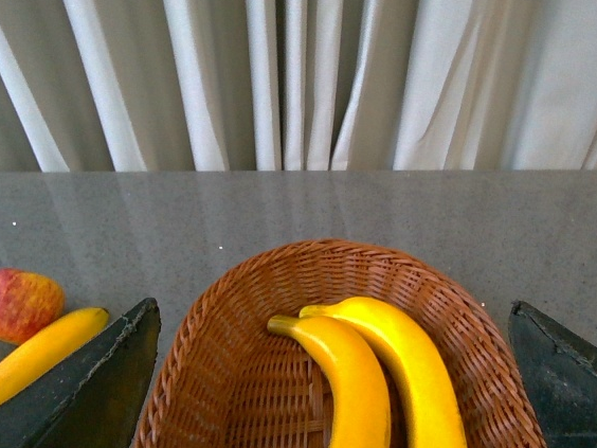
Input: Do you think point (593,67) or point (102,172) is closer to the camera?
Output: point (593,67)
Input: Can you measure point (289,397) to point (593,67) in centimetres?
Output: about 56.2cm
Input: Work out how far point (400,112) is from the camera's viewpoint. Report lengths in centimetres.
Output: about 62.4cm
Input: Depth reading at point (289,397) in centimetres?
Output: about 32.7cm
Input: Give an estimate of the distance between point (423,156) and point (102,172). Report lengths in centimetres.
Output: about 50.8cm
